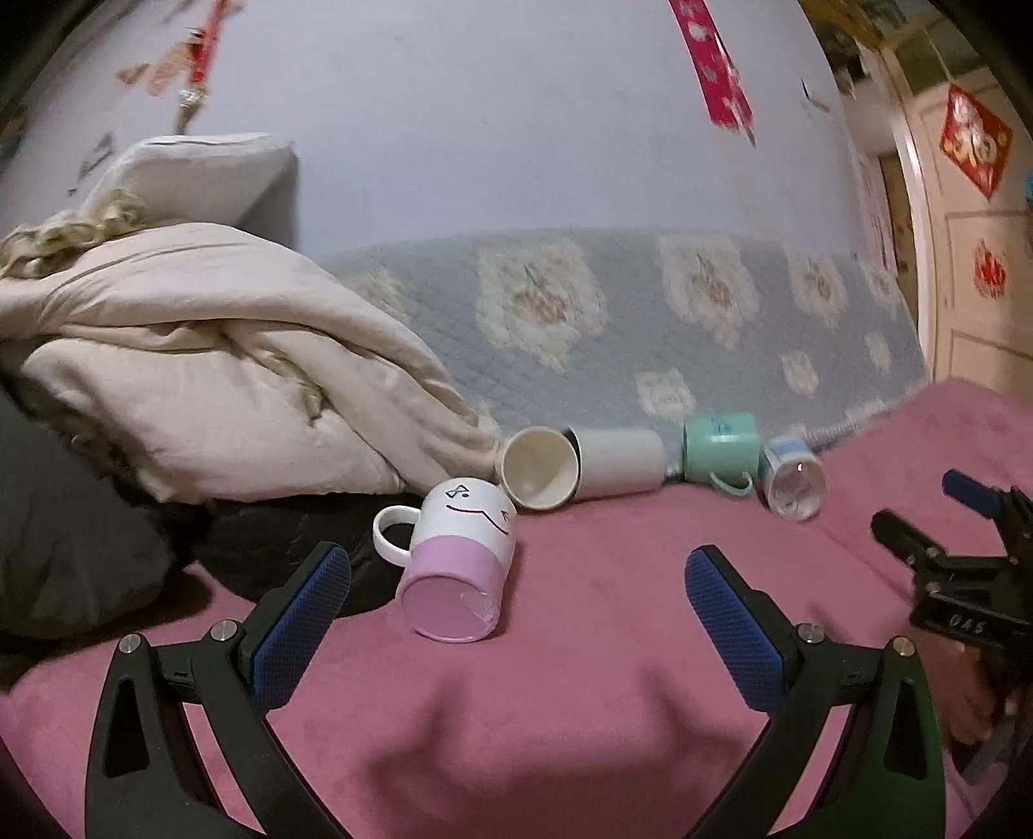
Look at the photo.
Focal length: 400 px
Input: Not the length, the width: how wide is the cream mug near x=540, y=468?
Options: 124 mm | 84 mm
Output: 84 mm
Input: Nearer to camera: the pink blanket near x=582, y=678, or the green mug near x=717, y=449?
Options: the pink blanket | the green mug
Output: the pink blanket
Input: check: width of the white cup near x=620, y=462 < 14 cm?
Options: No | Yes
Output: Yes
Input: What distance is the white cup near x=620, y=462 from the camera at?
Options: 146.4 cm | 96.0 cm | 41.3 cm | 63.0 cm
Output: 41.3 cm
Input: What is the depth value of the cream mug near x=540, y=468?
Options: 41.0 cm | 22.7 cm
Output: 41.0 cm
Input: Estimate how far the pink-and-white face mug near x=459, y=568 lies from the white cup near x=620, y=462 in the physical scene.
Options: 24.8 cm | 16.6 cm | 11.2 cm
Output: 24.8 cm
